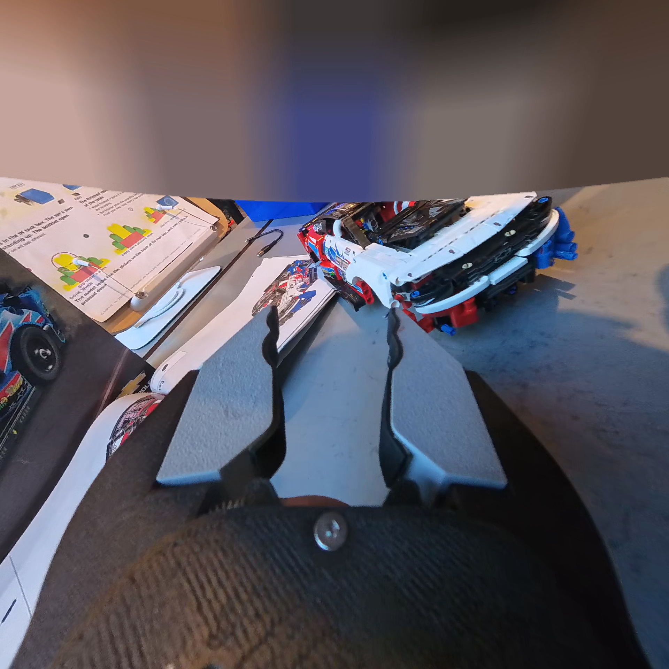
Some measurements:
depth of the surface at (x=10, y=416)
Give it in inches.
10.0 in
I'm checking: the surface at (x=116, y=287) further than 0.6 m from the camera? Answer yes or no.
No
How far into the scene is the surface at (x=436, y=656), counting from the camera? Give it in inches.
1.5 in
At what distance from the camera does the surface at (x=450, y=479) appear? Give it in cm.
6.2 cm
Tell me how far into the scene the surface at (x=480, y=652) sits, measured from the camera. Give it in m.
0.038 m
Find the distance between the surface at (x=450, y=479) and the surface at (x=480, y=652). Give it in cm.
2.7 cm
